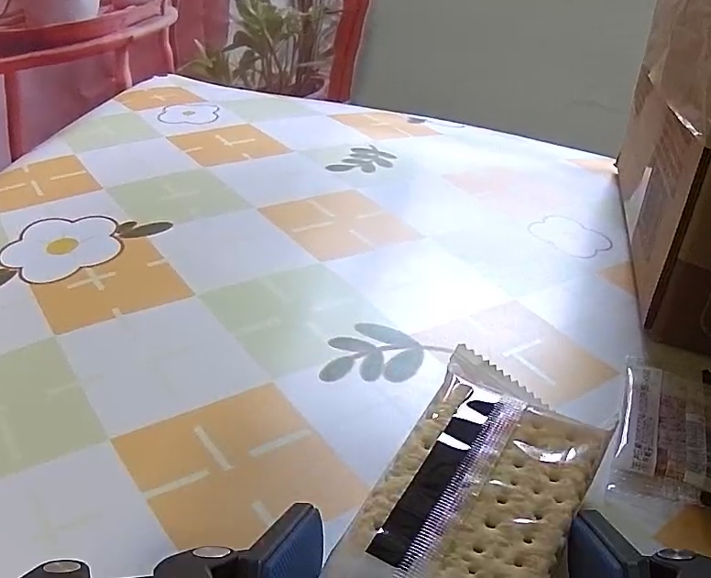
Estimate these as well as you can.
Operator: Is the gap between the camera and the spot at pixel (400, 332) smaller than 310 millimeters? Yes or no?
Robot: Yes
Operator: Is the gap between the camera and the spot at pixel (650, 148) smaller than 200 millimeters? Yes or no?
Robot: No
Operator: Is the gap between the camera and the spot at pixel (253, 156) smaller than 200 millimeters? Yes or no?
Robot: No
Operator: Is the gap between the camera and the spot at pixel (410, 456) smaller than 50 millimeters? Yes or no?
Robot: No
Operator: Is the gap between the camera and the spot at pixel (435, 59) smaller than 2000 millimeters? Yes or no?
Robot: Yes
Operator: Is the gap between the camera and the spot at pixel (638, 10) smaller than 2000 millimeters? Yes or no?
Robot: Yes
